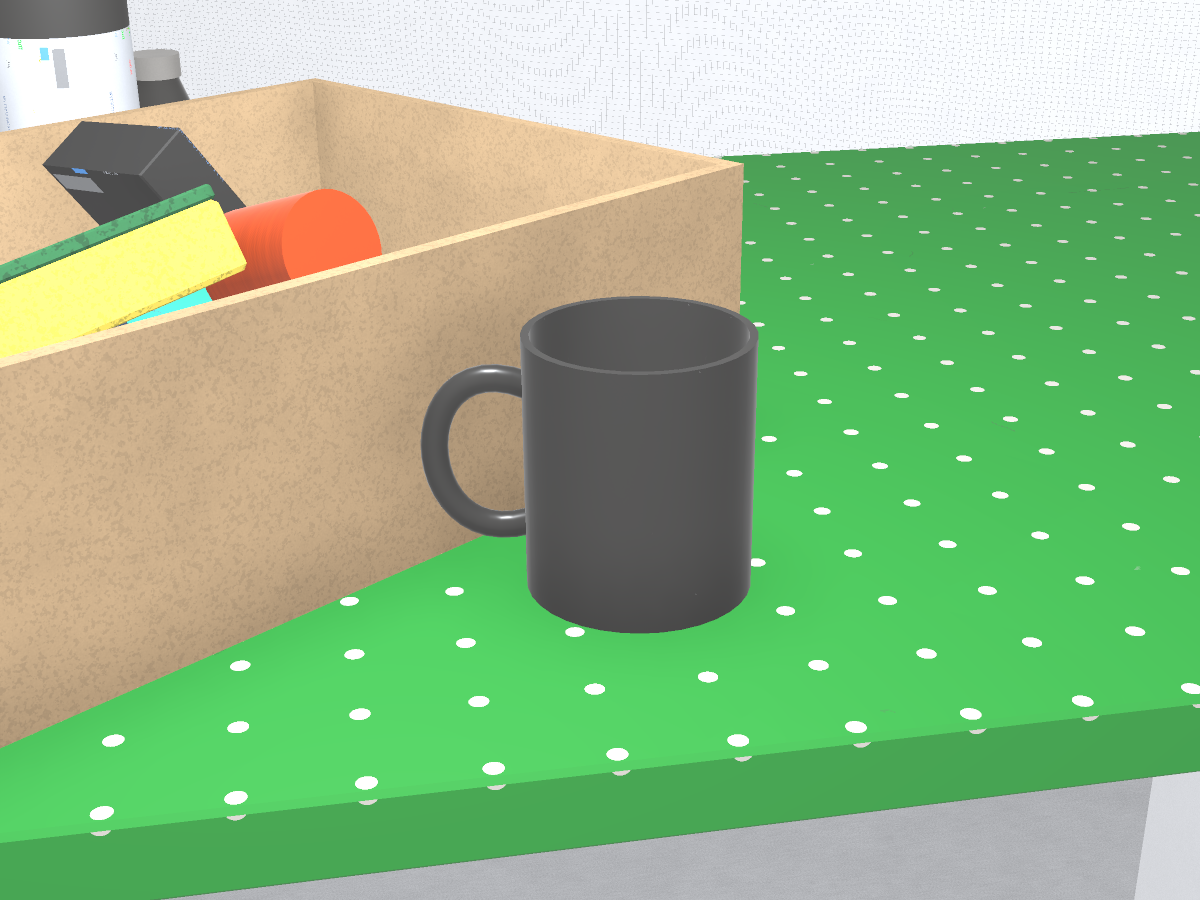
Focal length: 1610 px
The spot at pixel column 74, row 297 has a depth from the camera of 22.9 inches.
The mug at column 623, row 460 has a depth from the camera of 21.0 inches.
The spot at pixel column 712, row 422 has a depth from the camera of 21.1 inches.
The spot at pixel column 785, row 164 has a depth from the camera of 47.1 inches.
